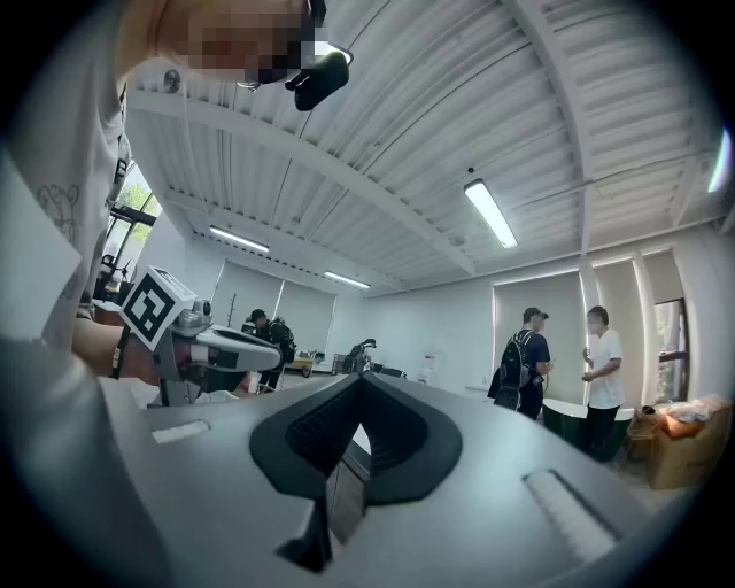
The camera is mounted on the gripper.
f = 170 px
Out of the point at [219, 201] and the point at [459, 329], which one is the farther away? Use a full sentence.
Given the point at [219, 201] and the point at [459, 329], the farther one from the lens is the point at [459, 329].
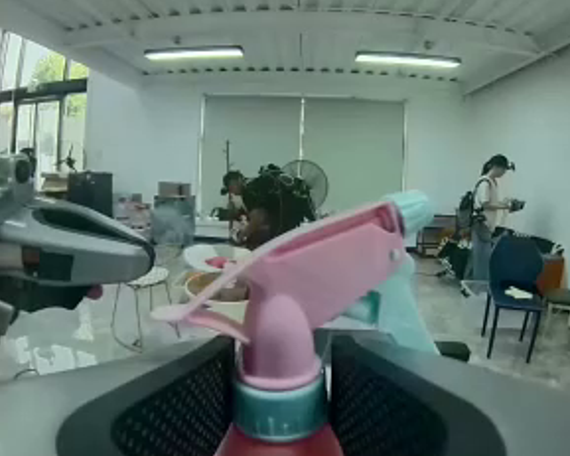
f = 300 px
Out of the point at [113, 295] and the point at [314, 70], which one is the farther away? Use a full sentence.
Given the point at [113, 295] and the point at [314, 70], the farther one from the lens is the point at [314, 70].
